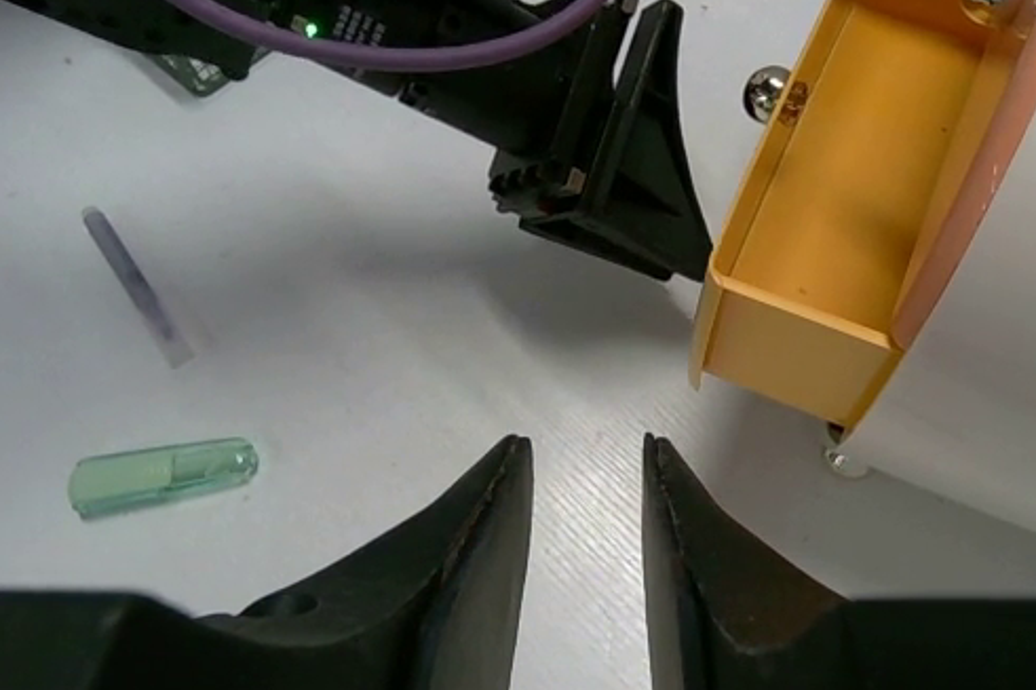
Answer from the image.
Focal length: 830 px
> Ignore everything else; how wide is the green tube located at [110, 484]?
Approximately 2.5 cm.
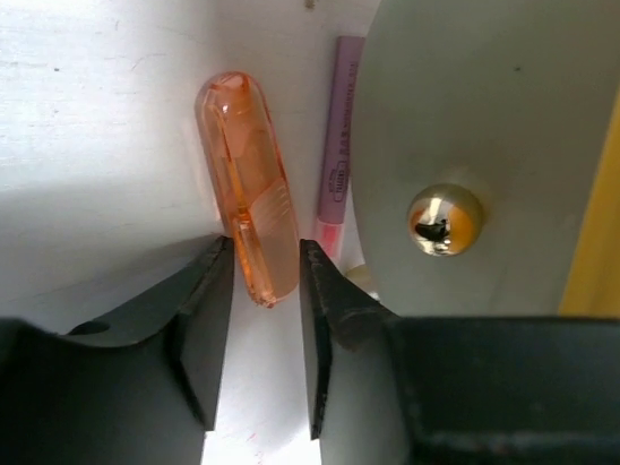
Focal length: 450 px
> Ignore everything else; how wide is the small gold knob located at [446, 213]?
Approximately 2.2 cm.
